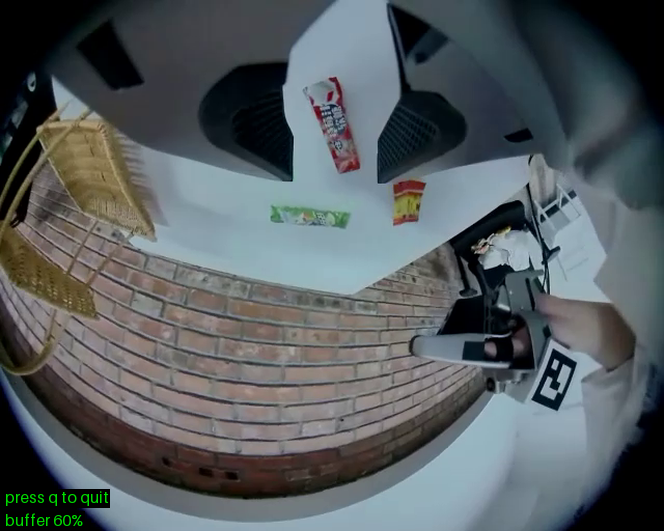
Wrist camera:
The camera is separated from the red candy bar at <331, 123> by 12.3 cm.
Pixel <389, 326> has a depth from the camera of 61.6 cm.
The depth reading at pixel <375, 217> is 24.0 cm.
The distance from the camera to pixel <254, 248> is 32.2 cm.
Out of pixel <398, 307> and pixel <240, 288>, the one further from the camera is pixel <398, 307>.
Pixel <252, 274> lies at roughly 44.3 cm from the camera.
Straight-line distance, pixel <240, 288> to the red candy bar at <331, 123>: 48.2 cm.
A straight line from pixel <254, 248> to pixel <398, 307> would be 65.3 cm long.
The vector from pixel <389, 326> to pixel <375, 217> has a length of 54.7 cm.
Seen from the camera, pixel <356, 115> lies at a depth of 11.9 cm.
